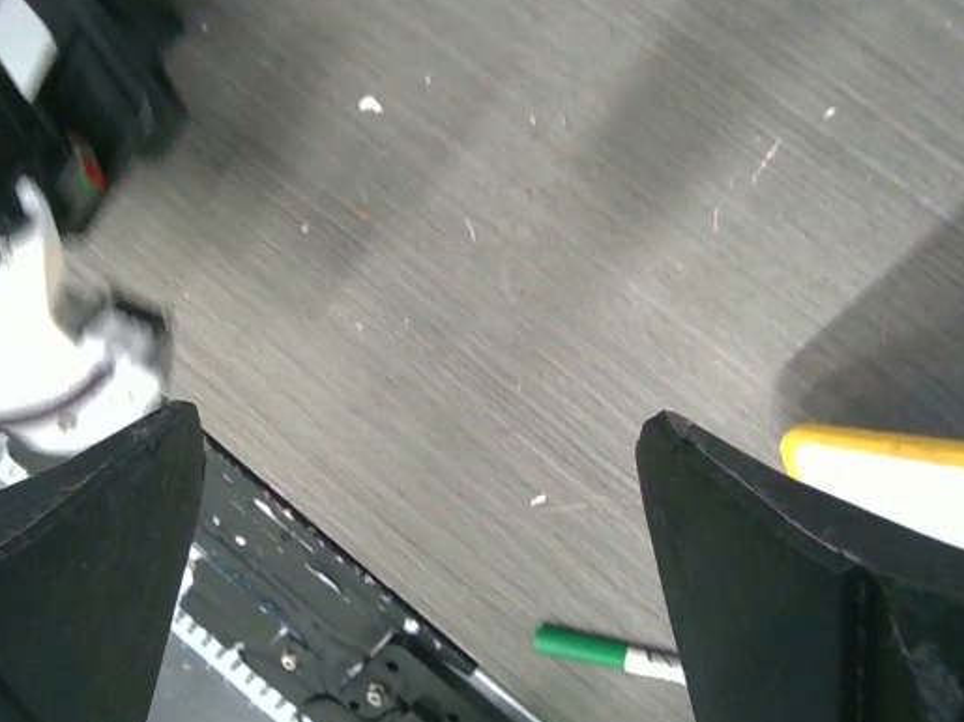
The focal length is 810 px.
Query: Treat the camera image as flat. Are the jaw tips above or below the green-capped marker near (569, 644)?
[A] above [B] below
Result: [A] above
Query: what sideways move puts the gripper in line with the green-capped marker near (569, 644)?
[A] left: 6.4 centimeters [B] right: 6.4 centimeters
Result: [B] right: 6.4 centimeters
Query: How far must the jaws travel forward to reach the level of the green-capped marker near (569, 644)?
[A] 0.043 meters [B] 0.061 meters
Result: [A] 0.043 meters
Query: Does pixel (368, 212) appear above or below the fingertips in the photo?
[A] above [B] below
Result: [A] above
